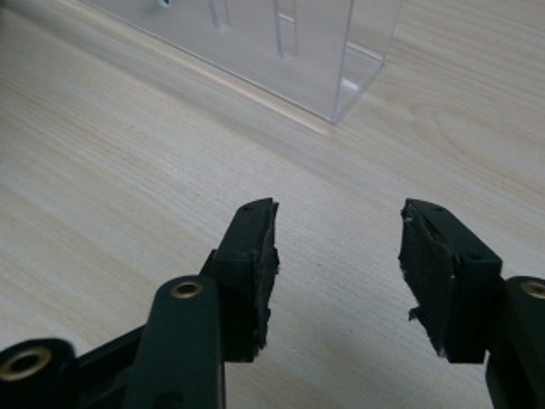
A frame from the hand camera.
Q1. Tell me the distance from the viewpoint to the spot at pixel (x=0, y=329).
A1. 14.2 centimetres.

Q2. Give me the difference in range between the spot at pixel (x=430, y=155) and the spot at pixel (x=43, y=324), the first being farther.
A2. 3.9 centimetres.

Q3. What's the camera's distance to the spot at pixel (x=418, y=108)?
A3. 19.8 centimetres.

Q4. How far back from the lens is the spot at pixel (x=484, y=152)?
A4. 18.1 centimetres.

